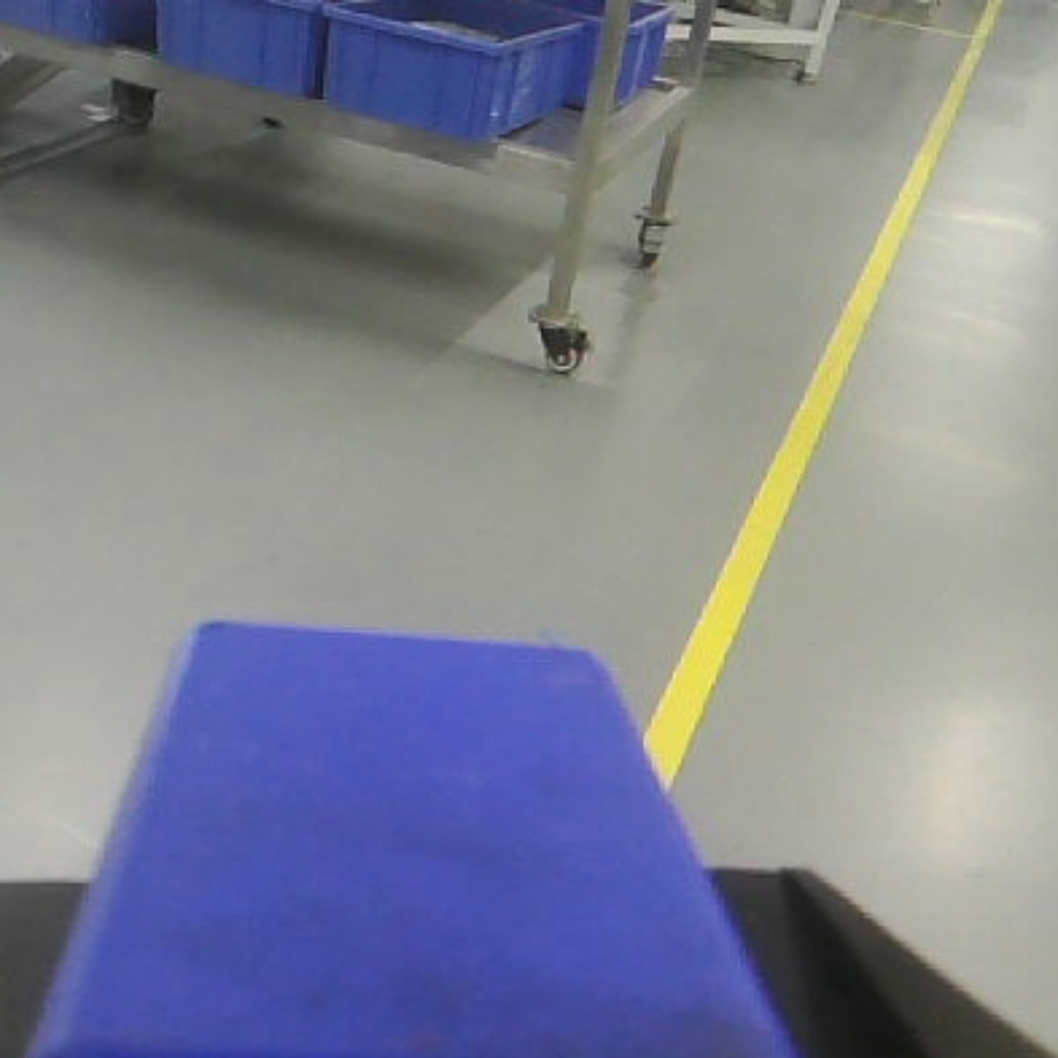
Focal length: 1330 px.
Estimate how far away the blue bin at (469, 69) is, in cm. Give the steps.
True span ≈ 46.8 cm
Opposite edges: (327, 69), (569, 69)
Apparent span = 569 - 327 = 242 px
Depth = focal length · true span / apparent span = 1330 · 46.8 / 242 = 257.2 cm
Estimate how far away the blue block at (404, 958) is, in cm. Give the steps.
True span ≈ 4.2 cm
Opposite edges: (63, 958), (747, 958)
Apparent span = 747 - 63 = 684 px
Depth = focal length · true span / apparent span = 1330 · 4.2 / 684 = 8.2 cm
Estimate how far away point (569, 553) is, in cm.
201.2
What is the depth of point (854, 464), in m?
2.338
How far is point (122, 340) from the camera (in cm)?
244.8
